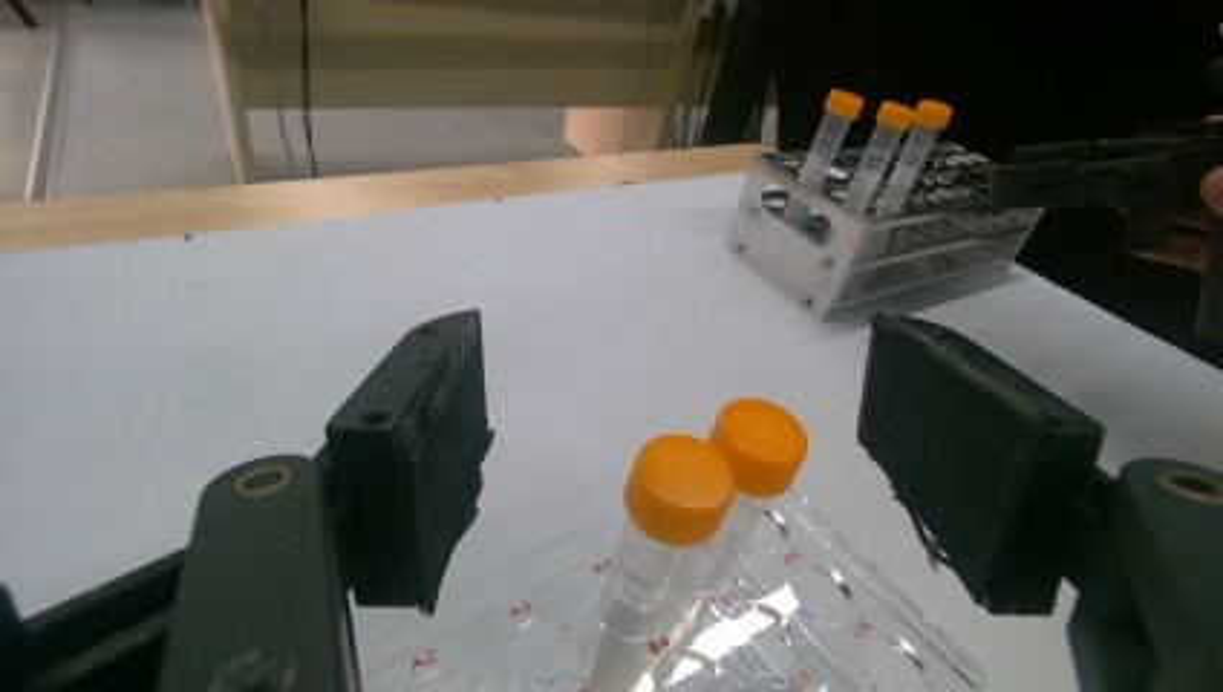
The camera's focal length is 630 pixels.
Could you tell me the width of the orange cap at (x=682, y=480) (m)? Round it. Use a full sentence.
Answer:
For the orange cap at (x=682, y=480), the width is 0.02 metres.
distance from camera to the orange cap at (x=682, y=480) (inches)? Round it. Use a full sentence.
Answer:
From where the picture was taken, the orange cap at (x=682, y=480) is about 5 inches away.
